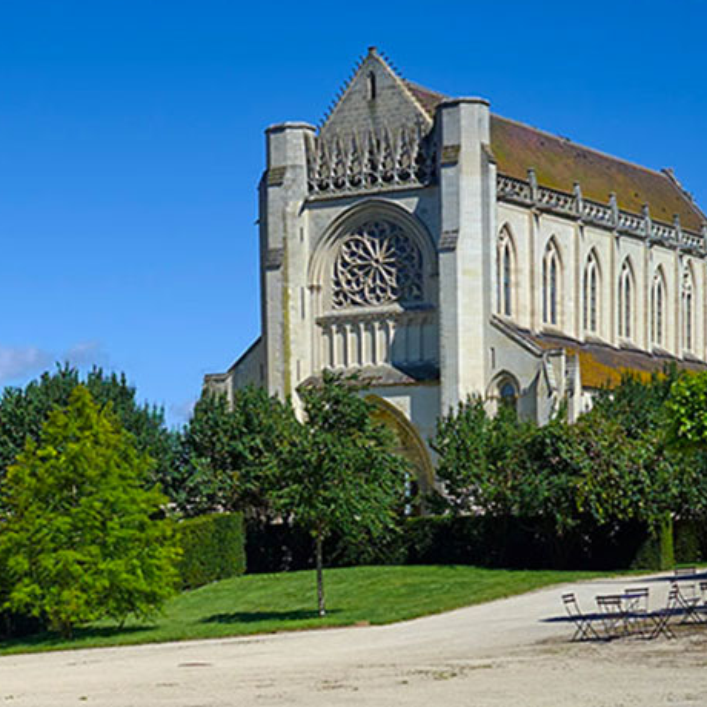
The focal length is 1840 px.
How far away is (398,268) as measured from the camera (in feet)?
234

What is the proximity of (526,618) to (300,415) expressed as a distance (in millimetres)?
36375

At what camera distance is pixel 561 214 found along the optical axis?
73838 mm

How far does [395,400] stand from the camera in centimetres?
6879

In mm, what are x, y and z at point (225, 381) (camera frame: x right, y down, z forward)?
(-5068, 1123, 72692)

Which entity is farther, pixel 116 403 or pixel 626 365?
pixel 626 365

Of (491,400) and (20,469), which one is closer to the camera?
(20,469)

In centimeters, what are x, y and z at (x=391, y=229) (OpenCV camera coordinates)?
(146, -481, 7159)

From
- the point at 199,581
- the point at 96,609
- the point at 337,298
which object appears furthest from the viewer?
the point at 337,298

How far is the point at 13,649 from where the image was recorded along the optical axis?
1415 inches

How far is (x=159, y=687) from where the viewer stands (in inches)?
954

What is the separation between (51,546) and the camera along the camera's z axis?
121 ft

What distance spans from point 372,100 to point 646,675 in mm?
52318

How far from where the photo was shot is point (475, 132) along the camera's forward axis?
69.2 meters

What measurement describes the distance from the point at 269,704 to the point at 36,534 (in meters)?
17.0

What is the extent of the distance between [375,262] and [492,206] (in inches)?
216

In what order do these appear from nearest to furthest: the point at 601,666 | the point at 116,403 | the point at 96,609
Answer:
1. the point at 601,666
2. the point at 96,609
3. the point at 116,403

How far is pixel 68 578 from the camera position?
36473 millimetres

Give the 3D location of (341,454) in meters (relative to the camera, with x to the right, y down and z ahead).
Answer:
(-0.24, 2.06, 37.66)

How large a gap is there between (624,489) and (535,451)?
375cm

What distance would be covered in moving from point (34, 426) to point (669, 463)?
906 inches

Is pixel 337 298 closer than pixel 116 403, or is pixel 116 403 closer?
pixel 116 403

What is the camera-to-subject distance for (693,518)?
46.7 metres
